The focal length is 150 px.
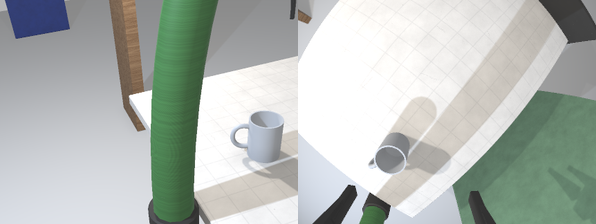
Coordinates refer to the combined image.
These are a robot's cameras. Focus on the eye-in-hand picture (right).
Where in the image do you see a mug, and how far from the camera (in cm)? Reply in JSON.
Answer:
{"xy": [391, 155], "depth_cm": 36.1}

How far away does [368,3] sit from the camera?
0.29 m

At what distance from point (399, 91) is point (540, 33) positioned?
0.44 meters

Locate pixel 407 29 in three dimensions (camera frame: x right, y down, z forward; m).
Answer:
(-0.085, -0.198, 0.322)

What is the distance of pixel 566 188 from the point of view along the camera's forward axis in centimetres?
37.3

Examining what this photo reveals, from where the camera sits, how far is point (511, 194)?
551 mm

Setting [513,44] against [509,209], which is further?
[509,209]

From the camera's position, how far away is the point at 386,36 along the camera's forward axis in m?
0.32

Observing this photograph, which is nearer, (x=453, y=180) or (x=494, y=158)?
(x=453, y=180)

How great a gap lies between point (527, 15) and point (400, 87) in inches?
16.47

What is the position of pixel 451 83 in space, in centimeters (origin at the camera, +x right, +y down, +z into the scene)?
(1.0, -6.7, 36.0)

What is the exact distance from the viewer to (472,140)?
0.39 metres

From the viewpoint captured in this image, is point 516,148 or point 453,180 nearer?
point 453,180

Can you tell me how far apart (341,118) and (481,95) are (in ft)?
1.17

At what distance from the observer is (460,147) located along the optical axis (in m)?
0.39

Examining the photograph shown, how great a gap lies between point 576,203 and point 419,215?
4.297ft

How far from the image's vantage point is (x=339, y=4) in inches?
10.84

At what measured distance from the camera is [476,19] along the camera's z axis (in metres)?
0.34
